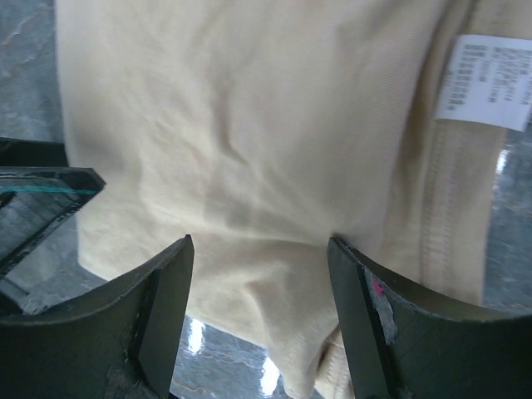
The arm's lateral step to align the jaws with the white label at pixel (487, 82) is 8.1 cm to the right.
The separation between the fingertips and the tan cloth at pixel (249, 150) measures 4.4 cm.
